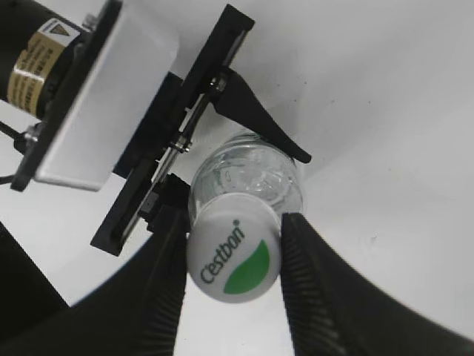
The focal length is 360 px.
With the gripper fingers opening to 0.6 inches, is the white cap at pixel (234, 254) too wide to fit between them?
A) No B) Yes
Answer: B
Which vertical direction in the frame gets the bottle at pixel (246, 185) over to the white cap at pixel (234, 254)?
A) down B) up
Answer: A
